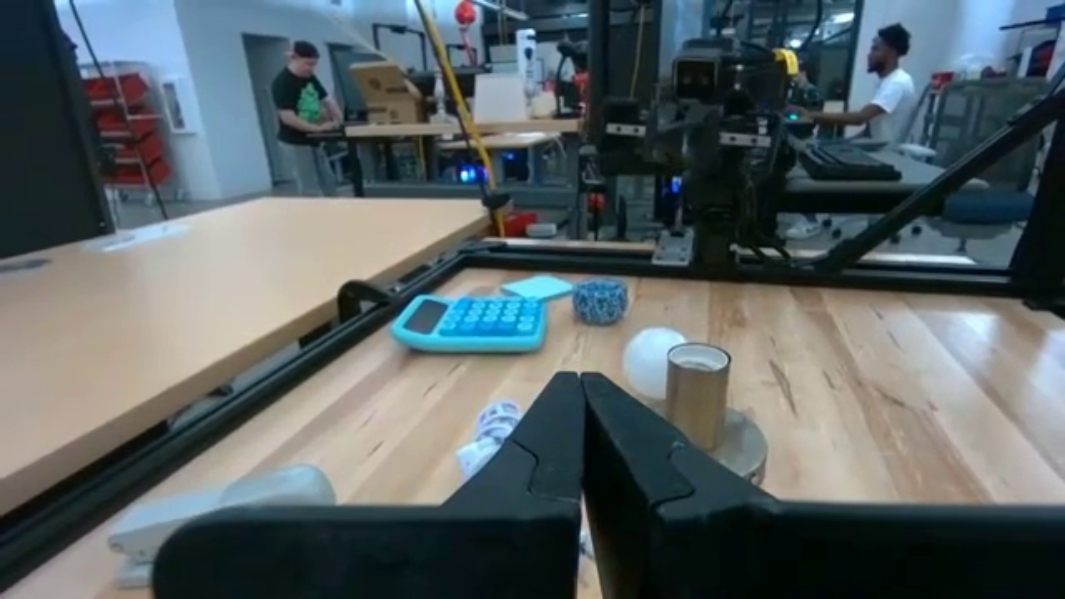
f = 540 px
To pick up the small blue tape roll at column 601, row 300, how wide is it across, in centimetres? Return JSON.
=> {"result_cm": 5.7}
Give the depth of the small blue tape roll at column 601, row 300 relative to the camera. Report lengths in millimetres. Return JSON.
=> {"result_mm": 575}
